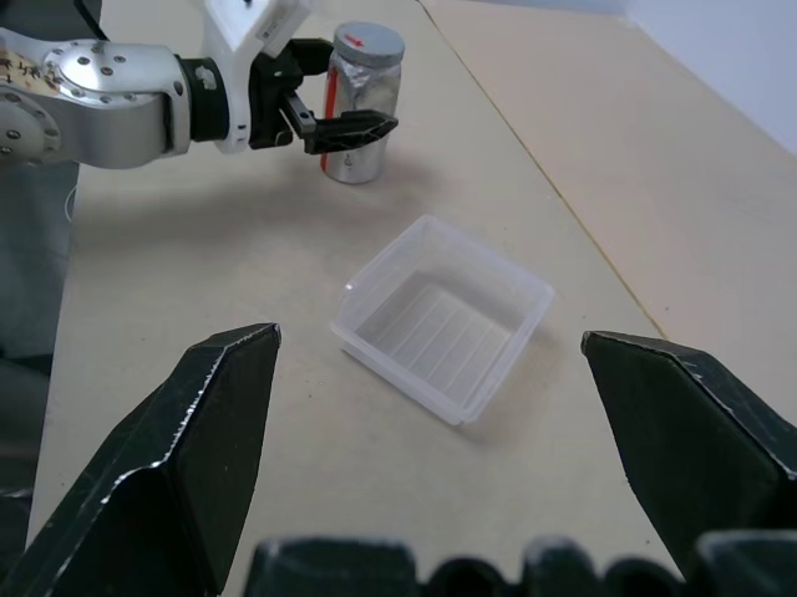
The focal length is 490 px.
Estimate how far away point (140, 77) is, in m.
0.257
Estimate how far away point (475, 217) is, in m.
0.396
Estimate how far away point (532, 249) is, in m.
0.384
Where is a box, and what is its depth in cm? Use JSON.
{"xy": [442, 317], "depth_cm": 32.2}
